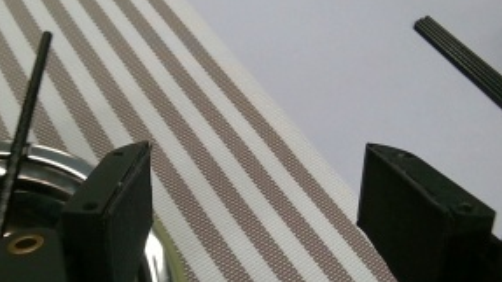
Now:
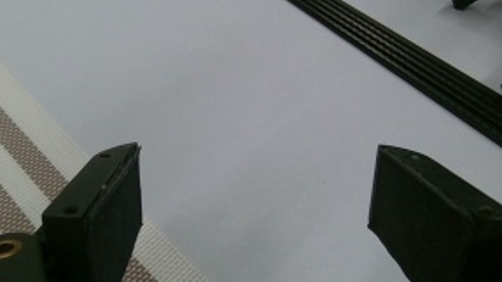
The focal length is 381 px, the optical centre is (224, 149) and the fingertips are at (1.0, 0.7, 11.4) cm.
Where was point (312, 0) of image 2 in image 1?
[441, 39]
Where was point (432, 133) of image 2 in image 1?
out of view
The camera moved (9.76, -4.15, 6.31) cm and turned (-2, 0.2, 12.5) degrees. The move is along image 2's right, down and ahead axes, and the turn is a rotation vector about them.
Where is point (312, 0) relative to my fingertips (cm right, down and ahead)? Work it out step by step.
Match in image 1: (441, 39)
Lens distortion: small
Without the rotation = (441, 39) rotated by (2, -0.2, -12.5) degrees = (411, -20)
Shift in x = 411 - 312 = 99 px
Pixels from centre = 411 - 224 = 187 px
Depth = (focal length * move right - pixels from centre * move ahead) / shift = (381 * 9.76 - 187 * 6.31) / 99 = (3718.56 - 1179.97) / 99 = 2538.59 / 99 = 25.6 cm
Right of the camera = (x - centre x) * depth / focal length = (312 - 224) * 25.6 / 381 = 5.9 cm
Down from the camera = (y - centre y) * depth / focal length = (0 - 149) * 25.6 / 381 = -10.0 cm
From the fingertips = (right, down, depth) - fingertips = (5.9, -10.0, 25.6) - (1.0, 0.7, 11.4) = (4.9, -10.7, 14.2) cm
Between the fingers? no
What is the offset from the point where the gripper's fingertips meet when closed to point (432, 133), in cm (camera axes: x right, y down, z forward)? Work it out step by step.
Match in image 1: out of view, so can't triangulate
Estimated depth: about 20.2 cm
Right of the camera: about 11.2 cm
Down from the camera: about -0.8 cm
From the fingertips = (right, down, depth) - fingertips = (11.2, -0.8, 20.2) - (1.0, 0.7, 11.4) = (10.2, -1.5, 8.8) cm
Between the fingers? no
